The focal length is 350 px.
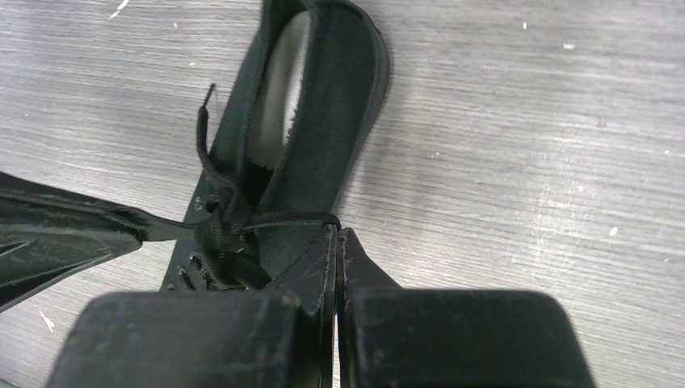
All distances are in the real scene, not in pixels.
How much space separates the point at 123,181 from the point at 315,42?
0.181m

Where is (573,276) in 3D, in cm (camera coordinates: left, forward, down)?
(-12.0, 18.1, 4.2)

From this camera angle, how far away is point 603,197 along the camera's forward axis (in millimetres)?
168

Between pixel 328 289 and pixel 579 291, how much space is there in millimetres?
165

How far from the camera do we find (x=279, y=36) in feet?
0.609

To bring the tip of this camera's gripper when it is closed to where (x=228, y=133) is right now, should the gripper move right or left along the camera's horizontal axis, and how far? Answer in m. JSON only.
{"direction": "left", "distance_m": 0.057}

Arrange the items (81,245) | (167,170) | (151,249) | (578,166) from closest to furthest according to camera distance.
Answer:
(81,245), (578,166), (167,170), (151,249)

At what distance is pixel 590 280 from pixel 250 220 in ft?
0.580

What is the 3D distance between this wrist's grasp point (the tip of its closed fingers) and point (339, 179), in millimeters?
43

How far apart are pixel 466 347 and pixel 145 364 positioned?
1.12 inches

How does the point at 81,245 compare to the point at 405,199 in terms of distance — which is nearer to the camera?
the point at 81,245

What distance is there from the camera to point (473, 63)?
17.0 centimetres

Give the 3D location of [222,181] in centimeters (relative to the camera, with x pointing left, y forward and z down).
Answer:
(5.9, 16.8, -0.7)

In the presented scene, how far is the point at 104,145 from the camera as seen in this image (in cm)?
25.1

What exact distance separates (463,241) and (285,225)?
98mm

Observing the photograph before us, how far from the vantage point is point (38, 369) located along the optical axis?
1.140ft

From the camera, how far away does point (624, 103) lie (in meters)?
0.157

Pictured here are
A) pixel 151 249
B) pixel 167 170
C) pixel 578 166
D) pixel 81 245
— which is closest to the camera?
pixel 81 245

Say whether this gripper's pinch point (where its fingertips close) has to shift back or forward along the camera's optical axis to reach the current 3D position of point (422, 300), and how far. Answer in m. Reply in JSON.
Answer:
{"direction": "back", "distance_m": 0.115}

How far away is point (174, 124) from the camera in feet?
0.751

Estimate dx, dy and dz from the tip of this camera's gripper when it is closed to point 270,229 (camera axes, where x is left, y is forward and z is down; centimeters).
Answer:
(3.7, 3.9, 0.2)

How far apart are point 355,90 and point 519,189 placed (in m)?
0.098

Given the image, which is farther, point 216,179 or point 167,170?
point 167,170

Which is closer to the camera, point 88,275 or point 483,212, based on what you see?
point 483,212

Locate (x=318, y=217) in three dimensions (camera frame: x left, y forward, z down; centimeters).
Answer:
(1.3, 17.9, 1.2)

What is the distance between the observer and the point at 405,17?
174mm

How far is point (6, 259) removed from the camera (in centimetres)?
12.9
